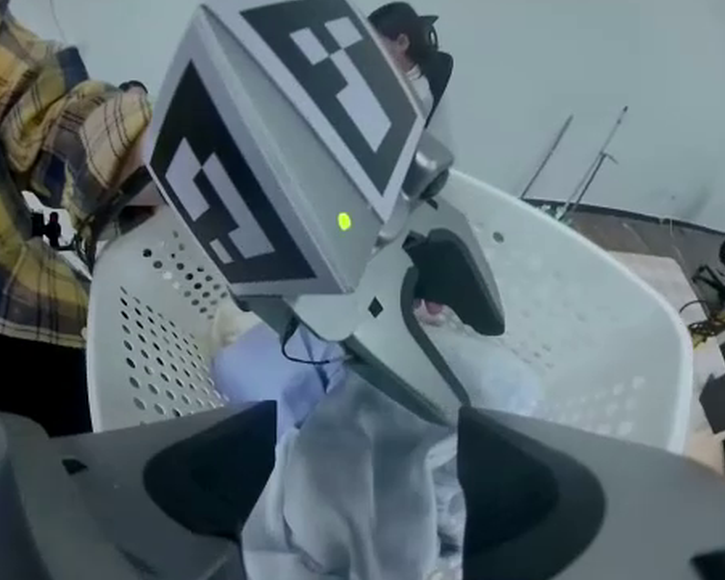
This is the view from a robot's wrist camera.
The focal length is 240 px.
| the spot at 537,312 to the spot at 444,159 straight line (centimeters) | 14 |
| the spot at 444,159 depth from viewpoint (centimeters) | 10 |
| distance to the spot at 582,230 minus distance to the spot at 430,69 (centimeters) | 76 |
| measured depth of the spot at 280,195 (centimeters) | 5 |
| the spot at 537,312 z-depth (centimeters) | 17 |
